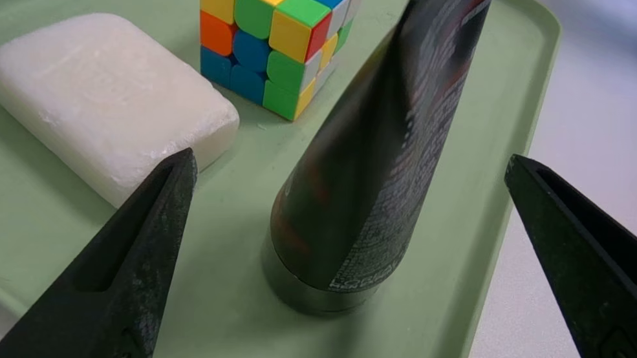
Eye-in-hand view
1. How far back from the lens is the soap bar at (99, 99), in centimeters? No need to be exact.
About 15 cm.
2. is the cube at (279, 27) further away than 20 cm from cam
No
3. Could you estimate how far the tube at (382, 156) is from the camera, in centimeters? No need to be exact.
Roughly 7 cm.
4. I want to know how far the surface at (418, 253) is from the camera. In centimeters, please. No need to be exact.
About 18 cm from the camera.
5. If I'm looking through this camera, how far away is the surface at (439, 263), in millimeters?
The camera is 179 mm from the surface at (439, 263).
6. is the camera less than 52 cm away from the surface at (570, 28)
Yes
